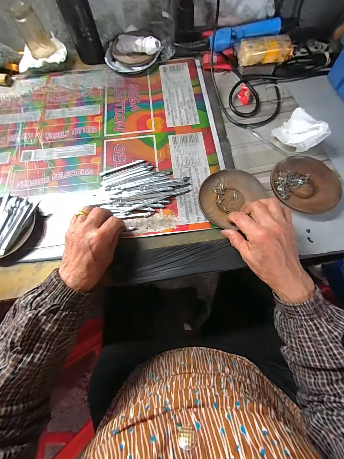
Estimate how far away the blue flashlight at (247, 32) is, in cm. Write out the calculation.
Edges: (214, 42), (281, 22)
Actual span ≈ 16.1 cm
Apparent span = √((281 - 214)² + (42 - 22)²) = 70 px
Focal length ≈ 180 px
Distance from the camera = focal length × actual span / apparent span = 180 × 16.1 / 70 = 41.4 cm
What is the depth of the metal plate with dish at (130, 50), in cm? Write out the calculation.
Edges: (105, 53), (160, 53)
Actual span ≈ 13.8 cm
Apparent span = 160 - 105 = 55 px
Distance from the camera = focal length × actual span / apparent span = 180 × 13.8 / 55 = 45.2 cm
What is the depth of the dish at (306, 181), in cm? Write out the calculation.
Edges: (270, 184), (341, 184)
Actual span ≈ 12.9 cm
Apparent span = 341 - 270 = 71 px
Distance from the camera = focal length × actual span / apparent span = 180 × 12.9 / 71 = 32.7 cm
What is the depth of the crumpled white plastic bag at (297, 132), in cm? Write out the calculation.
Edges: (294, 151), (326, 122)
Actual span ≈ 8.3 cm
Apparent span = √((326 - 294)² + (151 - 122)²) = 43 px
Distance from the camera = focal length × actual span / apparent span = 180 × 8.3 / 43 = 34.7 cm
